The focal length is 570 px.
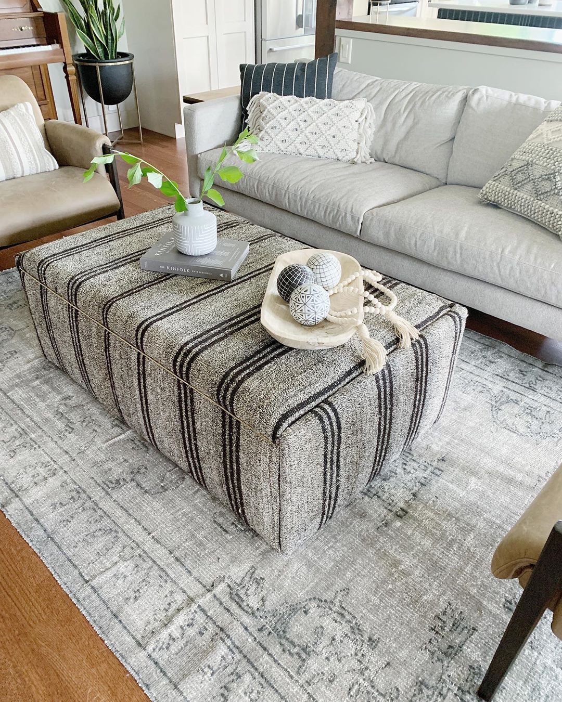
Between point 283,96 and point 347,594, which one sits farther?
point 283,96

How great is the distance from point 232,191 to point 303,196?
20.1 inches

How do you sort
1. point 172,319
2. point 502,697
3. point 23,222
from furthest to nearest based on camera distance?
1. point 23,222
2. point 172,319
3. point 502,697

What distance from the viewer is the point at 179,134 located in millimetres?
4625

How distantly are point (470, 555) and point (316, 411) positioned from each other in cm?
55

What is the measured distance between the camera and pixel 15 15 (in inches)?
134

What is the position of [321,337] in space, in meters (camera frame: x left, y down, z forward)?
(-0.09, -0.03, 1.31)

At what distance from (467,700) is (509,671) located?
0.12 m

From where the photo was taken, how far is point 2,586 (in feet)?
4.27

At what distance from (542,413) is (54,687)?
1.53 meters

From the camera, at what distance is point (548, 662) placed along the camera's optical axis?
44.8 inches

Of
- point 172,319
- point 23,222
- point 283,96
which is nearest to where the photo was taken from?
point 172,319

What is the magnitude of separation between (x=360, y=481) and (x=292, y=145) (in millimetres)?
1821

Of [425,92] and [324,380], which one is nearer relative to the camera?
[324,380]

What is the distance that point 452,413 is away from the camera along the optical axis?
1.81m

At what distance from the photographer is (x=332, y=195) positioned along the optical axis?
2.34 m

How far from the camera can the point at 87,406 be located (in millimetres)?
1824

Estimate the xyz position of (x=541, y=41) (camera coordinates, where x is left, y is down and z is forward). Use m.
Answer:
(-1.18, -1.40, 2.56)

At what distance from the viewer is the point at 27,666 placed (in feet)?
3.76

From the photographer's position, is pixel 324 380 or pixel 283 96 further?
pixel 283 96

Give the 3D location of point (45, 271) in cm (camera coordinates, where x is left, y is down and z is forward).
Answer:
(72, -24, 173)

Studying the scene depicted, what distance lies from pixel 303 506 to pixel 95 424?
79cm

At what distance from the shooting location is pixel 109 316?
59.7 inches
